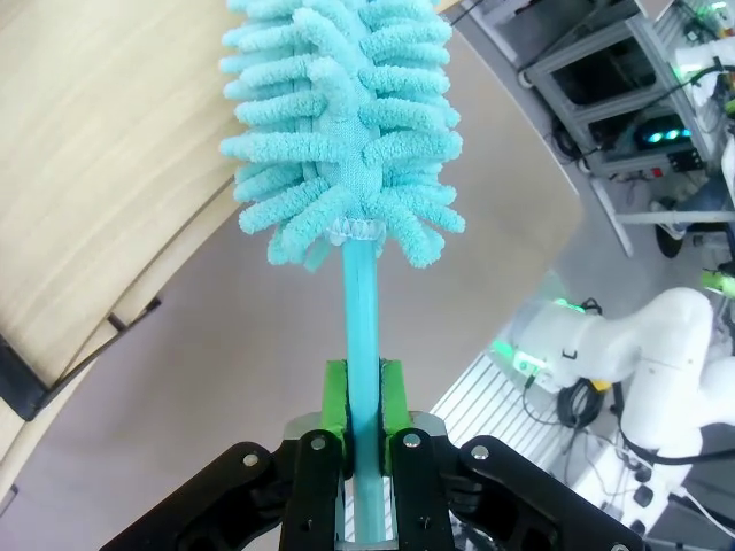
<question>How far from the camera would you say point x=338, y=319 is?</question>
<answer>approximately 22.0 in</answer>
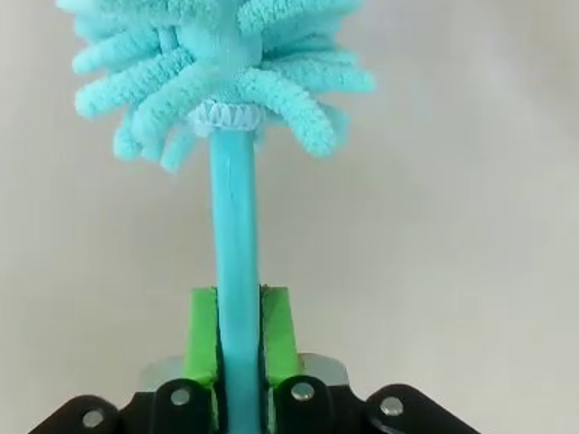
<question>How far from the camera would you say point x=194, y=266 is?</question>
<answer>approximately 11.8 in</answer>
